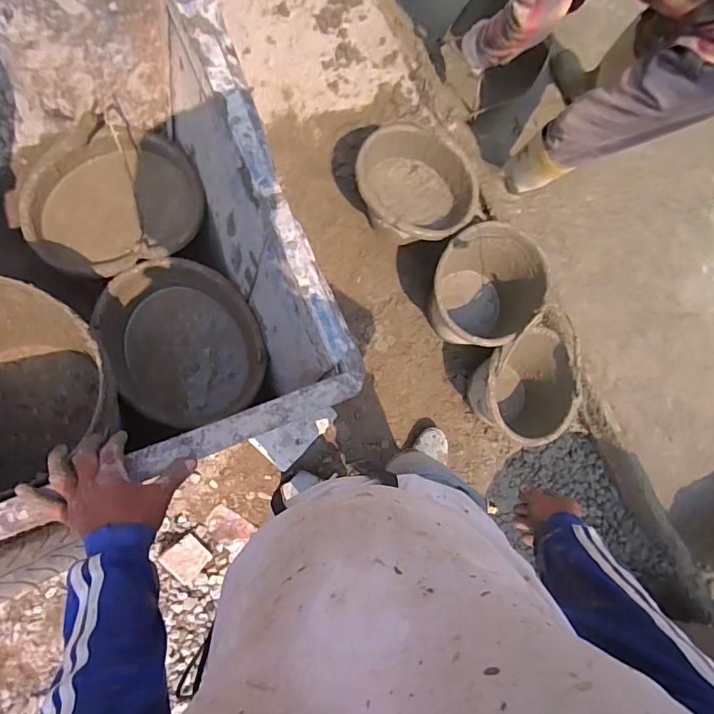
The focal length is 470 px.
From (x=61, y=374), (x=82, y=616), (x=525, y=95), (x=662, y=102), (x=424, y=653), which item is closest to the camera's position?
(x=424, y=653)

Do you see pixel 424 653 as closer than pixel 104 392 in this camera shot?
Yes

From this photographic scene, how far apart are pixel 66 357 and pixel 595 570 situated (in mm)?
902

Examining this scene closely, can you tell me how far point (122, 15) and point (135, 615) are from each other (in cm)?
81.4

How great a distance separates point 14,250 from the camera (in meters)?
1.055

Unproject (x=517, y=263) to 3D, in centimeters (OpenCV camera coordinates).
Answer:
(41.9, -22.8, 127.7)

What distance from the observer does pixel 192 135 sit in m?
0.921

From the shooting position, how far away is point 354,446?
130.2cm

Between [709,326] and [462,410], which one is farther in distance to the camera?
[709,326]

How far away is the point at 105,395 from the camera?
26.33 inches

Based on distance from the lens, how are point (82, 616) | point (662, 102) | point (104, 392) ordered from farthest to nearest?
point (662, 102), point (104, 392), point (82, 616)

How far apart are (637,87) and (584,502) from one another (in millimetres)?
1052

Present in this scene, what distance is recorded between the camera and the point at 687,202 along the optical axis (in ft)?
5.573

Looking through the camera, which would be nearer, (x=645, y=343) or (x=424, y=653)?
(x=424, y=653)

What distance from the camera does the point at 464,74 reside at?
1.568 m

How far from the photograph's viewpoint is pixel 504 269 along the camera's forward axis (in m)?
1.311

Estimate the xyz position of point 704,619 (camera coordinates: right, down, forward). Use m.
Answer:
(1.007, 0.762, 1.263)

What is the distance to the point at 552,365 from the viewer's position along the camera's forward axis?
4.208 ft

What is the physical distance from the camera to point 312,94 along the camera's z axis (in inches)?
56.72

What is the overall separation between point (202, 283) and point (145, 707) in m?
0.736

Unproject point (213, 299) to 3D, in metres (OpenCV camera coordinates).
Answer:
(-0.277, -0.101, 0.943)

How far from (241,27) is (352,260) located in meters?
0.697

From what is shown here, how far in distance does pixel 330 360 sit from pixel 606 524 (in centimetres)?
119.6
